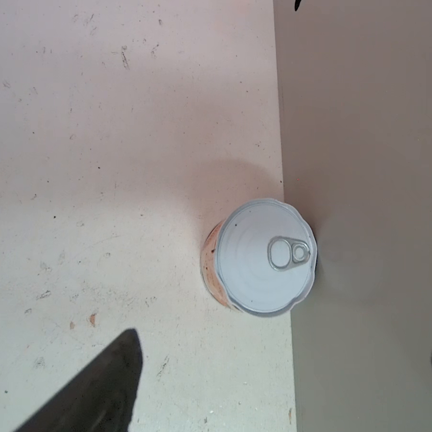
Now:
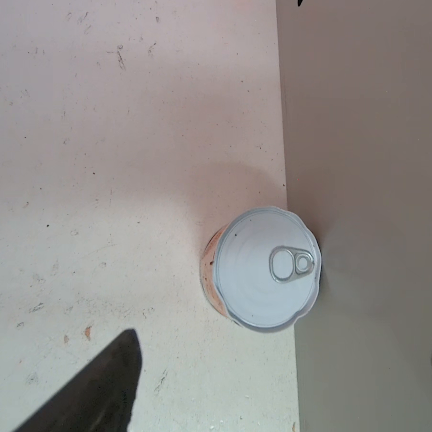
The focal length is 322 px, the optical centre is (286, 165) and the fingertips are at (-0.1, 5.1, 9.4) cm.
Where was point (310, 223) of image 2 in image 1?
[307, 215]
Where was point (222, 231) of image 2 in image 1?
[222, 223]
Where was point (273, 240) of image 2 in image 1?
[271, 231]
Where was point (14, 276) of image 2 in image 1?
[22, 264]
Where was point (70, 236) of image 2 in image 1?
[76, 227]
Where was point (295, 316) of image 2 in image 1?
[291, 302]
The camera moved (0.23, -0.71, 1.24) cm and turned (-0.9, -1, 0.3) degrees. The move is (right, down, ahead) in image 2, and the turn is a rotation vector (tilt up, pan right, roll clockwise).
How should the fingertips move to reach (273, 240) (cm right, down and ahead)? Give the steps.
Match in image 1: (271, 231)
Lens distortion: small
Without the rotation = (271, 231) rotated by (0.9, 1, -0.3) degrees = (277, 226)
Shift in y = 226 - 240 = -14 px
Pixels from centre = 226 - 165 = 61 px
Depth = (focal length · move down - pixels from centre · move ahead) / shift = (322 · (-0.71) - 61 · 1.24) / (-14) = (-228.62 - 75.64) / (-14) = -304.26 / (-14) = 21.7 cm
Right of the camera ≈ -0.9 cm
Down from the camera ≈ 4.8 cm
From the fingertips = (right, down, depth) - fingertips = (-0.9, 4.8, 21.7) - (-0.1, 5.1, 9.4) = (-0.8, -0.3, 12.3) cm
Between the fingers? no
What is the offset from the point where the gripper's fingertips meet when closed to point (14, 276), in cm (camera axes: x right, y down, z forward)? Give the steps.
Match in image 1: (22, 264)
Lens distortion: small
Without the rotation = (22, 264) rotated by (0.9, 1, -0.3) degrees = (33, 258)
Shift in x = 33 - 14 = 19 px
Pixels from centre = 33 - 286 = -253 px
Depth = (focal length · move right - pixels from centre · move ahead) / shift = (322 · 0.23 - (-253) · 1.24) / 19 = (74.06 - (-313.72)) / 19 = 387.78 / 19 = 20.4 cm
Right of the camera ≈ -17.3 cm
Down from the camera ≈ 6.6 cm
From the fingertips = (right, down, depth) - fingertips = (-17.3, 6.6, 20.4) - (-0.1, 5.1, 9.4) = (-17.2, 1.5, 11.0) cm
Between the fingers? no
